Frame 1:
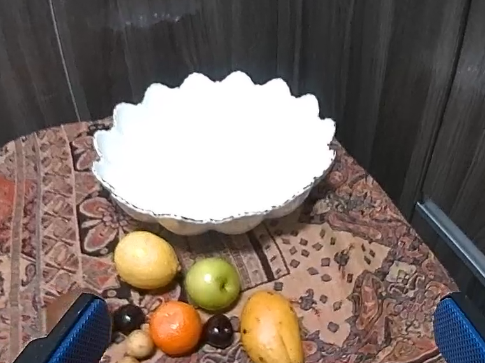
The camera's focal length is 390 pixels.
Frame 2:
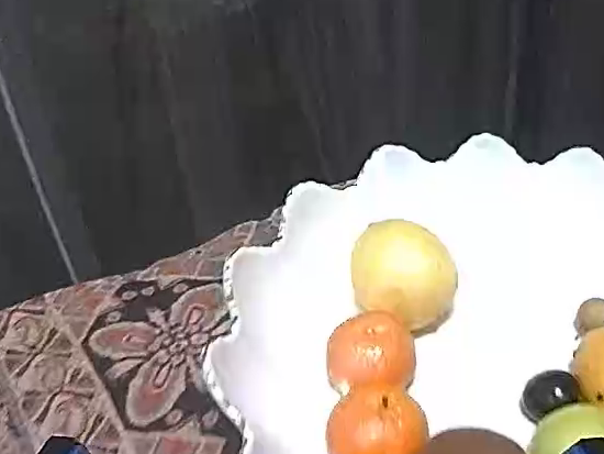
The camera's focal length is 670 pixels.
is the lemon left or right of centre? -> right
